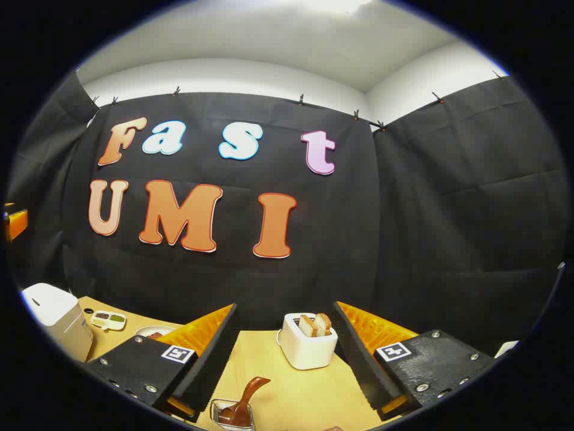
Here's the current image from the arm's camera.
Operator: how much deeper in the frame is point column 297, row 84 than point column 292, row 105
In cm, please.
Robot: 66.0 centimeters.
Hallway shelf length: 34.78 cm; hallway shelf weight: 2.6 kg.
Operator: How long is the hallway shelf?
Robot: 34.78 cm
Operator: the depth at the spot located at column 307, row 349 (cm)?
Robot: 38.7 centimeters.
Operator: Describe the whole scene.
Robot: A two-jawed gripper with orange inner surfaces reaches over a light wooden table holding a white toaster with bread, a brown utensil in a small container, and a white boxy object at the left. Behind the table hangs a black cloth backdrop with large colorful letters spelling "Fast UMI". The view is a round, wide-angle fisheye image.
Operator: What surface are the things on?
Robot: They are on a light wooden-looking tabletop.
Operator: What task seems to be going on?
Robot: Possibly handling bread and a toaster
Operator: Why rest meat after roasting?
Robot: Resting lets the juices settle so the meat stays moist when it is cut.
